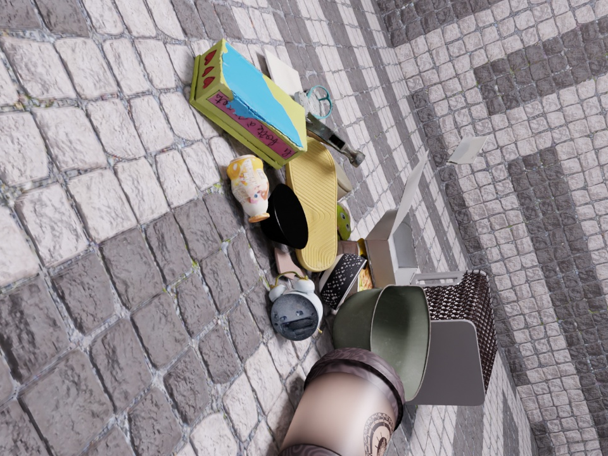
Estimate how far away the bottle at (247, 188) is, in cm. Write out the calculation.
Edge pixels: (241, 155), (260, 221)
Actual size across the view ≈ 11.5 cm
Size in pixels = sqrt((260 - 241)^2 + (221 - 155)^2) = 69 px
Focal length ≈ 580 px
Depth = focal length * actual size / size in pixels = 580 * 11.5 / 69 = 96.7 cm
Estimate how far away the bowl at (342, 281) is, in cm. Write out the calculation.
Edge pixels: (354, 254), (324, 304)
Actual size across the view ≈ 11.9 cm
Size in pixels = sqrt((354 - 324)^2 + (304 - 254)^2) = 58 px
Depth = focal length * actual size / size in pixels = 580 * 11.9 / 58 = 119.0 cm
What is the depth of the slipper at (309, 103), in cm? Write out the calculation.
Edge pixels: (295, 100), (327, 89)
Actual size across the view ≈ 8.3 cm
Size in pixels = sqrt((327 - 295)^2 + (100 - 89)^2) = 34 px
Depth = focal length * actual size / size in pixels = 580 * 8.3 / 34 = 141.6 cm
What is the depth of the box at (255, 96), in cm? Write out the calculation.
Edge pixels: (195, 58), (305, 152)
Actual size across the view ≈ 25.5 cm
Size in pixels = sqrt((305 - 195)^2 + (152 - 58)^2) = 145 px
Depth = focal length * actual size / size in pixels = 580 * 25.5 / 145 = 102.0 cm
